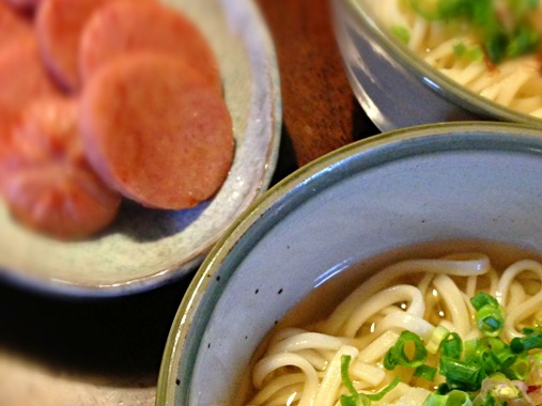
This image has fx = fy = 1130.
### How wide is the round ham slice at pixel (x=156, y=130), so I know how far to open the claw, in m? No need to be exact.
around 0.05m

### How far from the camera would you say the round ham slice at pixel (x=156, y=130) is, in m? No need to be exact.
around 0.33m

